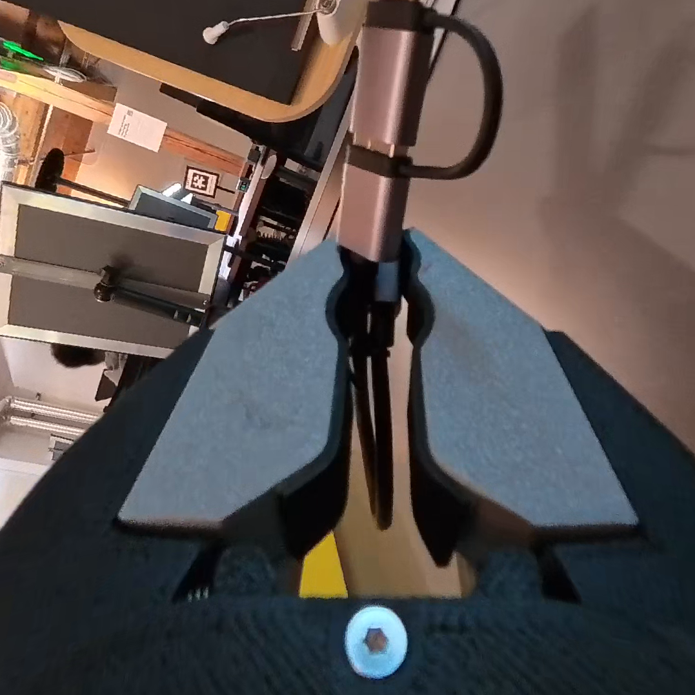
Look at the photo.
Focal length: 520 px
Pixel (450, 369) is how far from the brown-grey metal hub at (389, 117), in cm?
4.9
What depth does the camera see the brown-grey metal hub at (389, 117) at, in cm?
9.4
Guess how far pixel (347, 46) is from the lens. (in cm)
31.7
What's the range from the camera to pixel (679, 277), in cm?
13.2
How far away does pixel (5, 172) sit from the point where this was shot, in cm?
483.7
